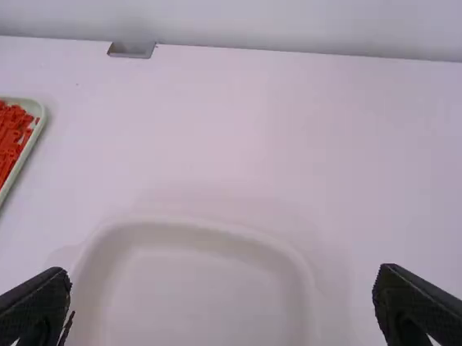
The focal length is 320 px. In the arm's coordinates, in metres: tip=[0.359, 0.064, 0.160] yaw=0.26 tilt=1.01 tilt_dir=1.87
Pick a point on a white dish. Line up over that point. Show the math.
White dish: pixel (197, 294)
Going straight down, the gripper lands at: (238, 335)
Gap right in the picture ≈ -0.035 m
Gap up in the picture ≈ 0.031 m
Picture right, in the arm's axes = (cos(yaw), sin(yaw)) = (cos(0.26), sin(0.26)) = (0.966, 0.257)
Picture up, in the arm's axes = (-sin(yaw), cos(yaw)) = (-0.257, 0.966)
Move = gap right × picture right + gap up × picture up = -0.035 × (0.966, 0.257) + 0.031 × (-0.257, 0.966) = (-0.042, 0.021) m
New position = tip + move = (0.359, 0.064) + (-0.042, 0.021) = (0.317, 0.085) m
Distance to move = √((-0.042)² + 0.021²) = 0.047 m
Lined up before moving (within 0.02 m)? 0.047 ≥ 0.02, so no
